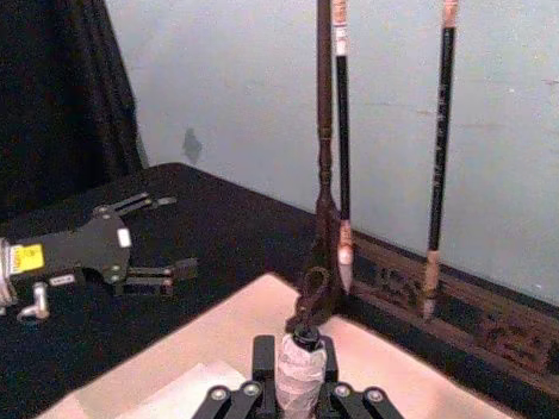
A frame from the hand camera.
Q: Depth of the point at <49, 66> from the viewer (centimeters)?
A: Close to 90.8 cm.
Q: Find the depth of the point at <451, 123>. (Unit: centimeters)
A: Roughly 48.4 cm.
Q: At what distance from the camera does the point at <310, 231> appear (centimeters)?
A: Around 66.0 cm.
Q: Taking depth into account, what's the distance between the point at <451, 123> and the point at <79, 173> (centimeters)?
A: Around 80.7 cm.
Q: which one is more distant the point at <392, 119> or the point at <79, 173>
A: The point at <79, 173>, I'd say.
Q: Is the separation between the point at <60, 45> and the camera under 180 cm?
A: Yep.
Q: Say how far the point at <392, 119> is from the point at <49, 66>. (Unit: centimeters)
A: Around 71.5 cm.
